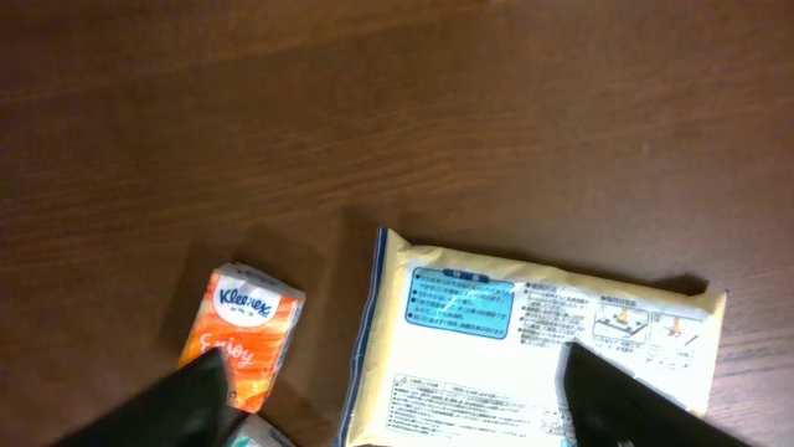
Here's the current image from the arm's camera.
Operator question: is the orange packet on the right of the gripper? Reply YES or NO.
NO.
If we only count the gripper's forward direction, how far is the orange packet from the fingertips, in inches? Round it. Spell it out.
Four inches.
